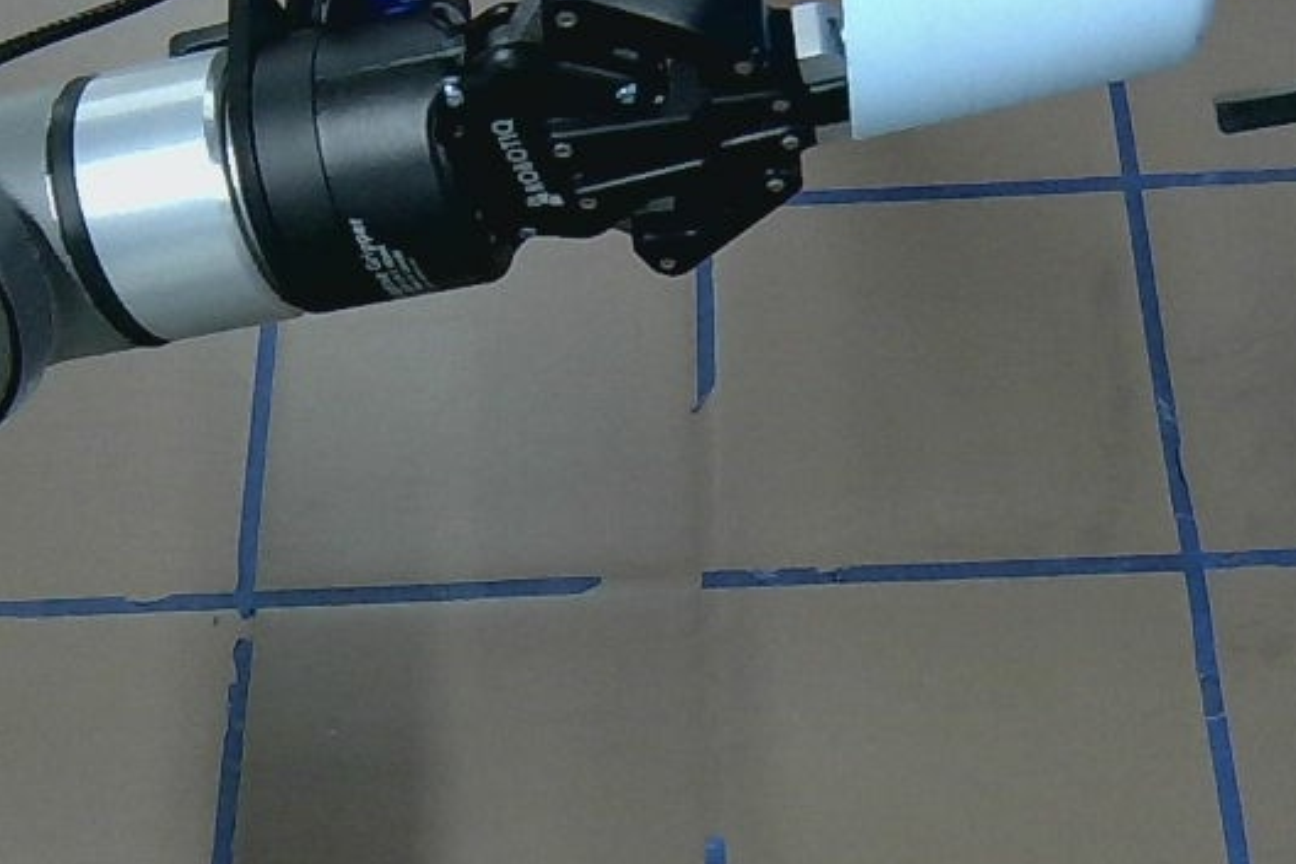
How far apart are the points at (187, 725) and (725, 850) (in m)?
0.280
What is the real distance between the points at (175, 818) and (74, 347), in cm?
41.8
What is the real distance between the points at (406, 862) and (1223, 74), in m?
0.646
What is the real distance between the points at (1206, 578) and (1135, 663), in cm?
6.0
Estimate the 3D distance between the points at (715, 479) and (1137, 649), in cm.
23.3
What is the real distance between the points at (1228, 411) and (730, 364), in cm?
26.6
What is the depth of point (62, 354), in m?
0.485
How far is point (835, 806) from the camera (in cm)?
83.0
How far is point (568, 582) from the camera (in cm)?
89.4
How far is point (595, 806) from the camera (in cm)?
83.6
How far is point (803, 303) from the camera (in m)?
0.950
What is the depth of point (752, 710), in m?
0.854
